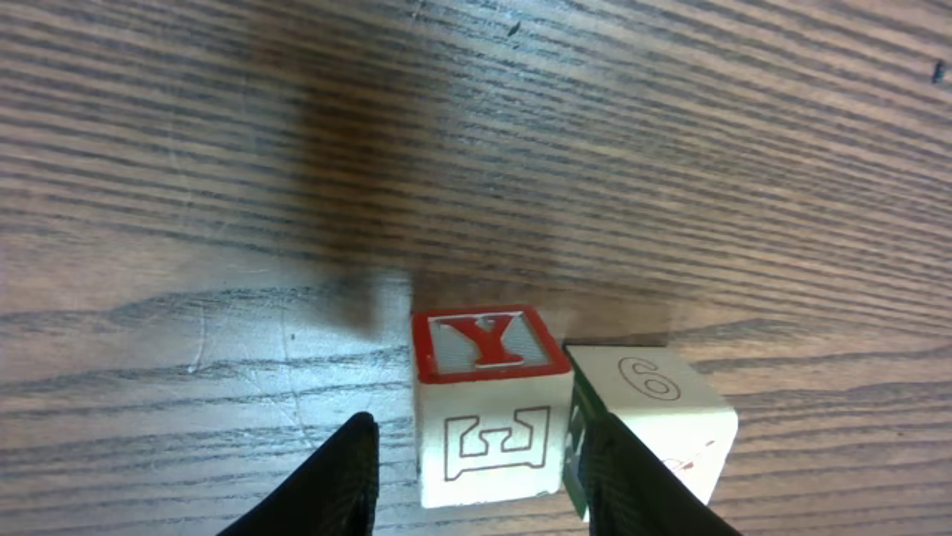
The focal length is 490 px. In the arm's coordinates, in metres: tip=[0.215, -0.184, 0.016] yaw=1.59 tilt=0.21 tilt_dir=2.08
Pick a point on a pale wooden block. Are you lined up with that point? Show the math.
Pale wooden block: at (494, 367)
Going straight down, the gripper lands at: (473, 440)
Error right in the picture ≈ 0.005 m
Error up in the picture ≈ 0.014 m
Picture right, in the arm's axes = (cos(yaw), sin(yaw)) = (cos(1.59), sin(1.59)) = (-0.019, 1.000)
Picture up, in the arm's axes = (-sin(yaw), cos(yaw)) = (-1.000, -0.019)
Move = error right · picture right + error up · picture up = 0.005 · (-0.019, 1.000) + 0.014 · (-1.000, -0.019) = (-0.014, 0.005) m
New position = tip + move = (0.215, -0.184) + (-0.014, 0.005) = (0.201, -0.179) m
Distance to move = √((-0.014)² + 0.005²) = 0.015 m
Lined up (within 0.02 m)? 0.015 < 0.02, so yes
